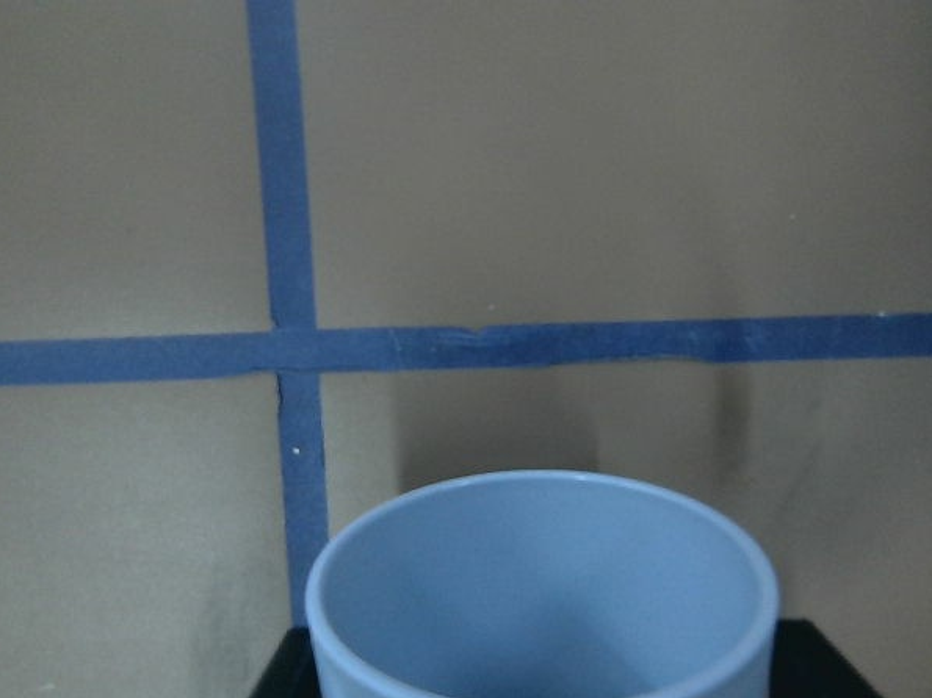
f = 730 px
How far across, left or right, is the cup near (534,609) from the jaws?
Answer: left: 0.1 inches
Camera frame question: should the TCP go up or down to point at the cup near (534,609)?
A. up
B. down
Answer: A
